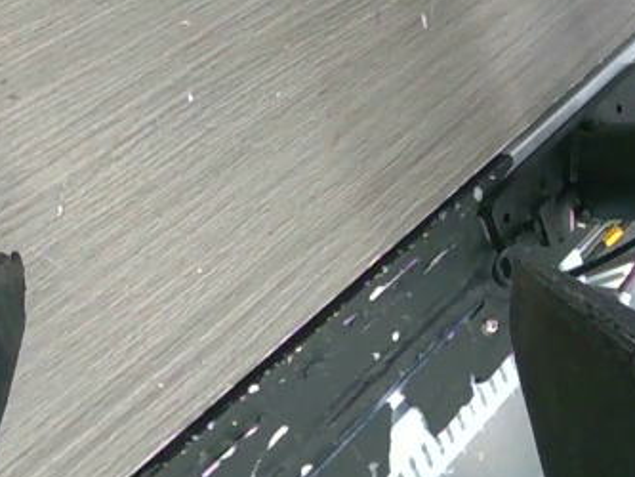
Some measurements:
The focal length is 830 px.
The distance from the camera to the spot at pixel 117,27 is 338 mm.
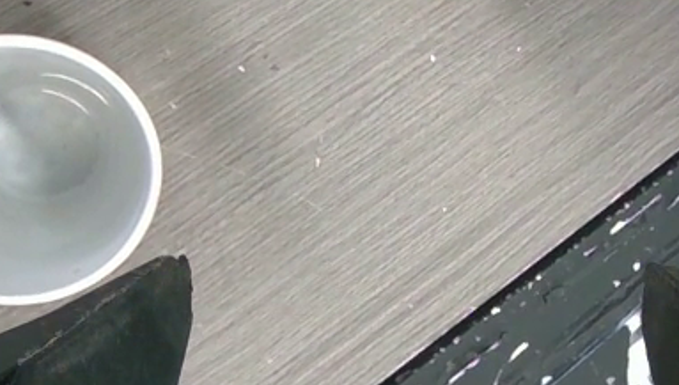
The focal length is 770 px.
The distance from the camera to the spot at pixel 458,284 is 405 mm.
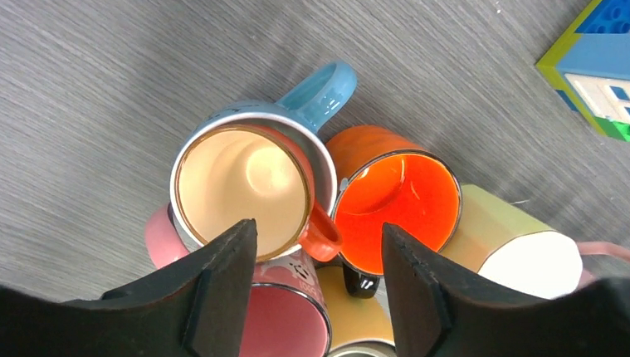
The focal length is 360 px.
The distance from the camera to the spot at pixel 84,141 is 255 mm.
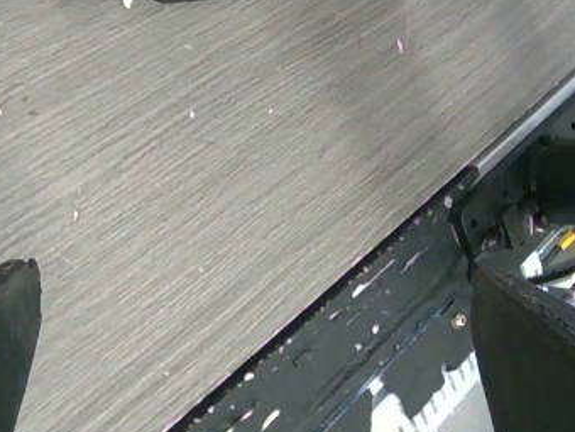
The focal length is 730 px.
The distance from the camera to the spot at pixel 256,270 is 391 mm.
